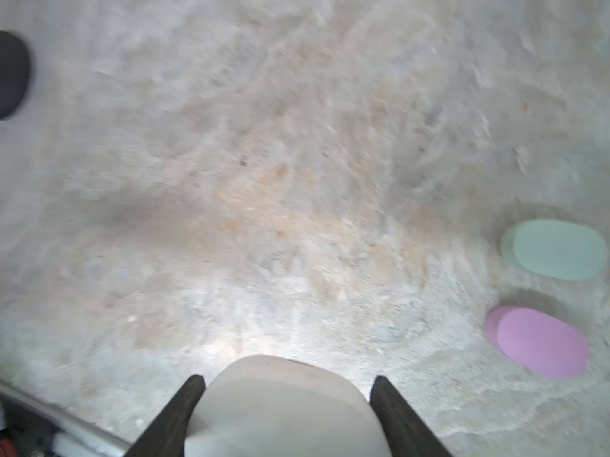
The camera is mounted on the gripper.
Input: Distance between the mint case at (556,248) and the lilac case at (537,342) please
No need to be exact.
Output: around 68 mm
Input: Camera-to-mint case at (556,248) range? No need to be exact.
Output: around 201 mm
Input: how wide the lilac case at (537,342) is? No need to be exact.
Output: around 41 mm
